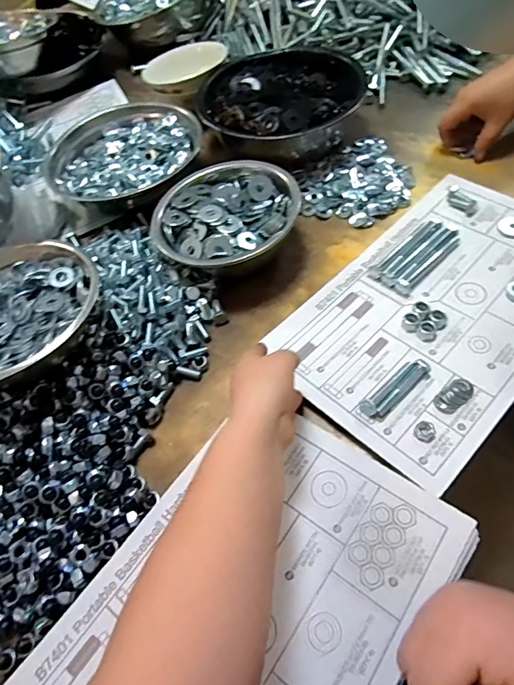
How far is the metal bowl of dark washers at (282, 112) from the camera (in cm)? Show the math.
Edges: (197, 109), (367, 86)
Real size ≈ 25.5 cm
Size in the image = √((367 - 197)² + (109 - 86)²) = 172 px
Focal length ≈ 440 px
Distance from the camera = focal length · real size / size in the image = 440 · 25.5 / 172 = 65.2 cm
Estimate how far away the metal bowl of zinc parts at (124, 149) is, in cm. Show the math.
Edges: (63, 198), (188, 110)
Real size ≈ 21.9 cm
Size in the image = √((188 - 63)² + (198 - 110)²) = 153 px
Distance from the camera = focal length · real size / size in the image = 440 · 21.9 / 153 = 63.0 cm
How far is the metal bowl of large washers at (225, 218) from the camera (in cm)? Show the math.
Edges: (151, 218), (298, 218)
Real size ≈ 17.7 cm
Size in the image = 298 - 151 = 147 px
Distance from the camera = focal length · real size / size in the image = 440 · 17.7 / 147 = 53.0 cm
